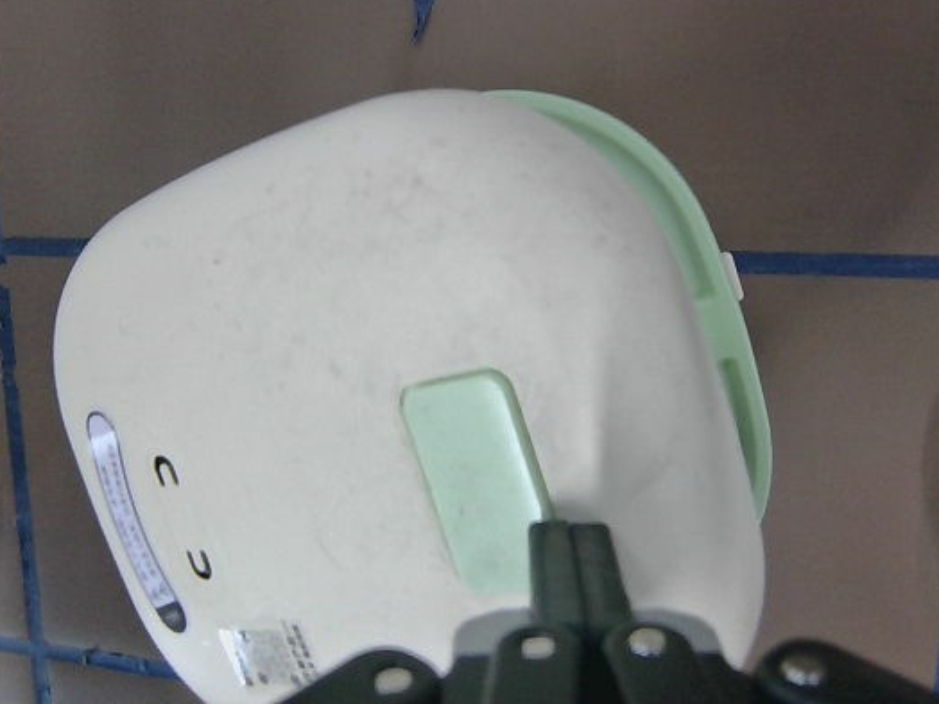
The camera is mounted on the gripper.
Test item: indicate whether the pale green button is located left or right of the gripper.
Left
how far forward along the gripper's pointing direction is the pale green button relative to the finger tips
A rough figure will do.
Approximately 3 centimeters
